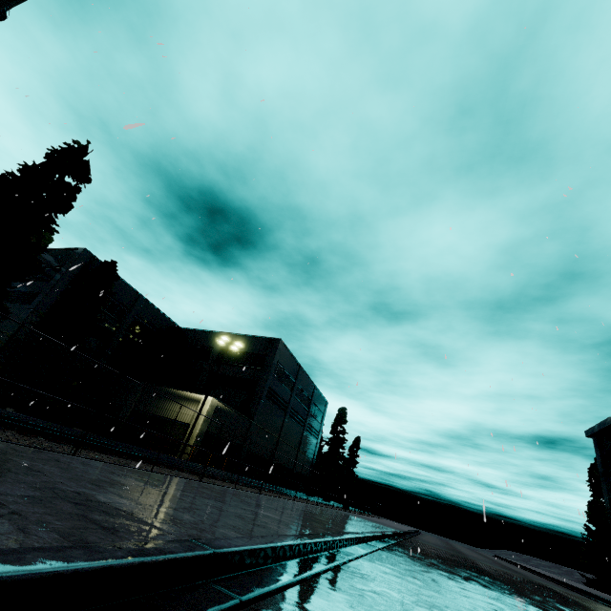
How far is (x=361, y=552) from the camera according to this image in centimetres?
754

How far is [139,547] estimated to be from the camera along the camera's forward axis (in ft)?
7.70

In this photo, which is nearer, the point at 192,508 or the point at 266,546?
the point at 266,546

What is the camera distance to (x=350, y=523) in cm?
1353

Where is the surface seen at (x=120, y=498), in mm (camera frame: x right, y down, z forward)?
(-2395, 2507, 3961)

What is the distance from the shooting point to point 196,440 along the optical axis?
2459 centimetres

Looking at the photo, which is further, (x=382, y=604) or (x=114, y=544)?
(x=382, y=604)

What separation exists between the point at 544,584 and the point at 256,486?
1870cm

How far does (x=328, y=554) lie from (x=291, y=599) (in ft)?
10.8

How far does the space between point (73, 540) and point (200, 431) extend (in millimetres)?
25458

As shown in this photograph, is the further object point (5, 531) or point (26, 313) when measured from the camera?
point (26, 313)

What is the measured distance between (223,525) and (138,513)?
4.39 ft

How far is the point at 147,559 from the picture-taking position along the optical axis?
2188 millimetres

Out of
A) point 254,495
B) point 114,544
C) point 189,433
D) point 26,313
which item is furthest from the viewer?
point 26,313

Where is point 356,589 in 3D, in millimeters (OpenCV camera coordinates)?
(731, 4064, 4371)

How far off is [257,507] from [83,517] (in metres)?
6.42

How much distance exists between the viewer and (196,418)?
23.8 meters

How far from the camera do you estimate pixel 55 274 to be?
3045 centimetres

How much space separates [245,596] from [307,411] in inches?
1853

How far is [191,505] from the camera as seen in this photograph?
5152 millimetres

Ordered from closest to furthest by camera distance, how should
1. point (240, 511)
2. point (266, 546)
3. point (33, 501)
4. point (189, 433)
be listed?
point (33, 501)
point (266, 546)
point (240, 511)
point (189, 433)

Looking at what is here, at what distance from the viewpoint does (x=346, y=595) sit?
3.95 meters

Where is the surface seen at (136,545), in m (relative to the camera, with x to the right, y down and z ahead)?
(-1.31, 1.86, 2.36)
